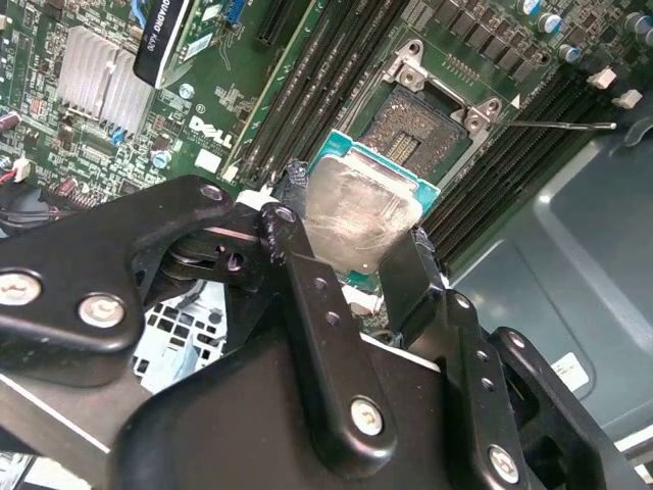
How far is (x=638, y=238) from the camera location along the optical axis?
19.1 centimetres

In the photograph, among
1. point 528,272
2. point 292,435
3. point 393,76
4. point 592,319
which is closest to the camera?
point 292,435

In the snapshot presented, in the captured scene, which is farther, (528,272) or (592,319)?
(528,272)

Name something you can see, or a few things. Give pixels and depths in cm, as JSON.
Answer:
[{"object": "thin metal lever", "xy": [561, 125], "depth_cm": 22.7}, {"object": "cpu", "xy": [367, 199], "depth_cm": 14.1}]

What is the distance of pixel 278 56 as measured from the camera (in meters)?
0.212

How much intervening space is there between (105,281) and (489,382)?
0.077m

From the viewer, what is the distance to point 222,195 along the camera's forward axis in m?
0.106

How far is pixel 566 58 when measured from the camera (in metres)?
0.203

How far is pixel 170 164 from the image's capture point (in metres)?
0.248

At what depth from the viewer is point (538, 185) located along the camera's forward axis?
0.252 meters

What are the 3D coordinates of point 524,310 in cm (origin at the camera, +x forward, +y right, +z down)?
(22.6, 11.2, 3.8)

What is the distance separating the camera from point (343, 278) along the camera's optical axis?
0.163 metres

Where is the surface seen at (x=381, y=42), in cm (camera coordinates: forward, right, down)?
(20.4, 2.9, -10.2)

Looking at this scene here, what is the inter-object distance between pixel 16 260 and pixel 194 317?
0.282 metres

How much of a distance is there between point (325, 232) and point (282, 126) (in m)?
0.105

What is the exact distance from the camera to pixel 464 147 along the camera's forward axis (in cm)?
23.8

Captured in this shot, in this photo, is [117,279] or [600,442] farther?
[600,442]

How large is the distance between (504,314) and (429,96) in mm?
133
